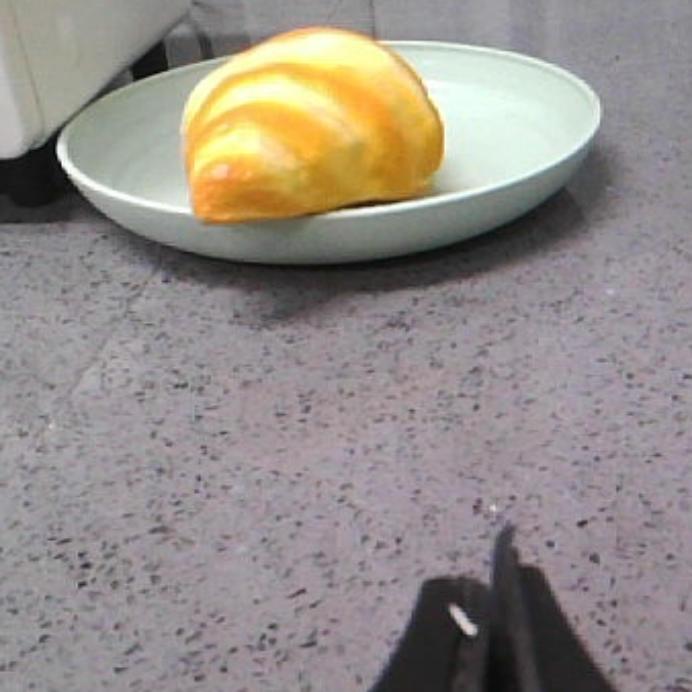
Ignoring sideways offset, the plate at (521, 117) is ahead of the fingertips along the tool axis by 32 cm.
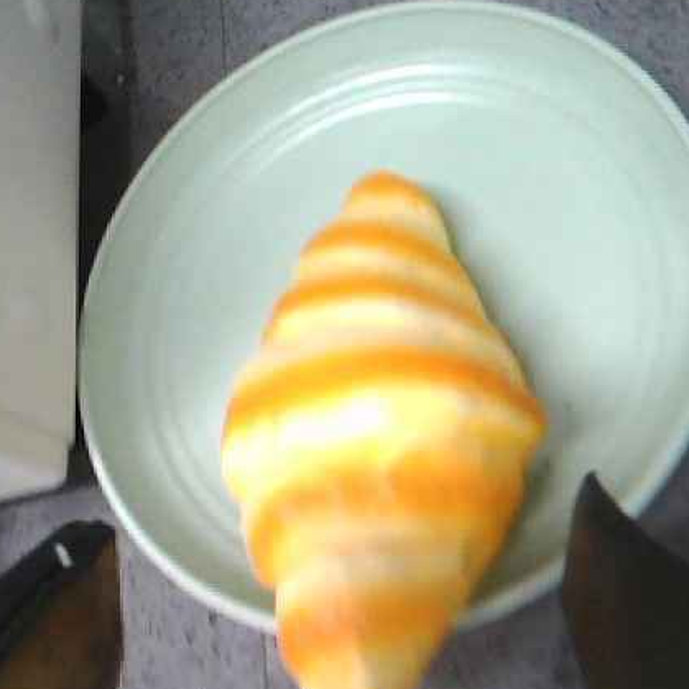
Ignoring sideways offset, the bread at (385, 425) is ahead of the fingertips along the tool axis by 7 cm.
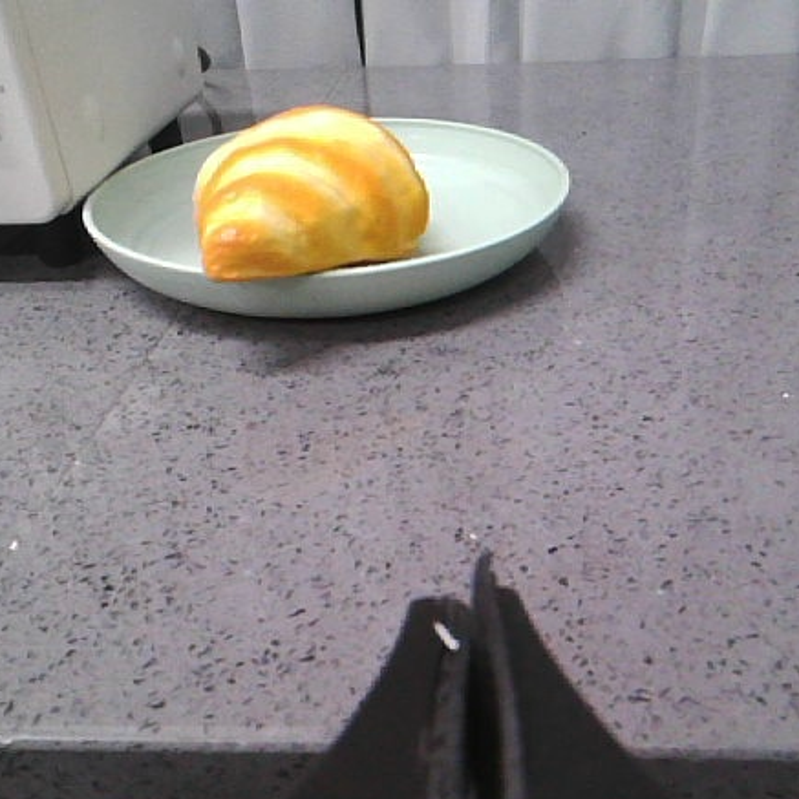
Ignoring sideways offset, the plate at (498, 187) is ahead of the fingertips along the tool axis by 32 cm.
